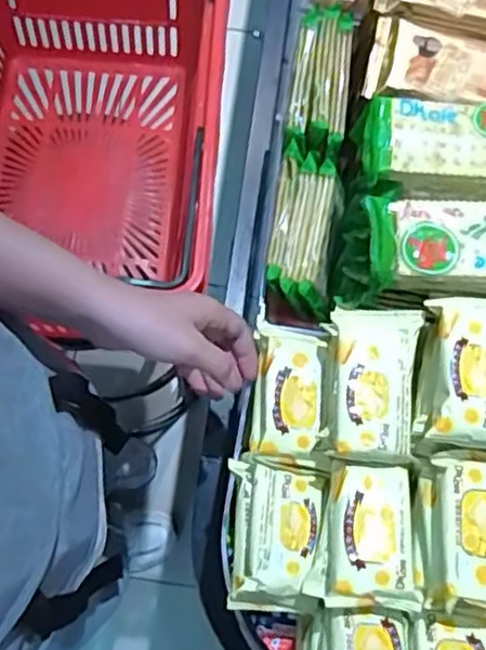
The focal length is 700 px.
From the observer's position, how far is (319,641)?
48.2cm

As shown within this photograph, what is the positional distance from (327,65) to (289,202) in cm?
12.9

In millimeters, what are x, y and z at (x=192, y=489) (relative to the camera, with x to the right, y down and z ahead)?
(-102, 329, 1379)

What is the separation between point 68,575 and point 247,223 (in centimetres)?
40.3

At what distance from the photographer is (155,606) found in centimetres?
133.8

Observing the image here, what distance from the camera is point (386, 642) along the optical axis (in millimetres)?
454

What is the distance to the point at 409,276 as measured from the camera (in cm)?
47.0

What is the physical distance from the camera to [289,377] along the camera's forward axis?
517 mm

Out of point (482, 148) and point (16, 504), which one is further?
point (482, 148)

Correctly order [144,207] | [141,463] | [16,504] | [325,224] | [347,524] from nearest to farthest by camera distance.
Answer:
[16,504] → [347,524] → [325,224] → [144,207] → [141,463]

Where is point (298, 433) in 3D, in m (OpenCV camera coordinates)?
(0.040, 0.079, 0.502)

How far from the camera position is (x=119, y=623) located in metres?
1.337

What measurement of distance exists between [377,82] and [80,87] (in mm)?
525

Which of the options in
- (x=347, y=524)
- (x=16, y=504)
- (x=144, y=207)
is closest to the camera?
(x=16, y=504)

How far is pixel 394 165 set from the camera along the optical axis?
480mm

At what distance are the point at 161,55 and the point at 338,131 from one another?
405 millimetres

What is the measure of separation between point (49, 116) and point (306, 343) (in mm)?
545

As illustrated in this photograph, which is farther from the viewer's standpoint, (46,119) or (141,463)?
(141,463)

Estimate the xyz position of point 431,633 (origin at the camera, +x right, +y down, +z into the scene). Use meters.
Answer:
(0.124, 0.203, 0.455)

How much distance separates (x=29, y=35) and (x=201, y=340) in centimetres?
61.9

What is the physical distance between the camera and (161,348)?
46.7 centimetres

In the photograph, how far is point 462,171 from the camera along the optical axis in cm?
48.5
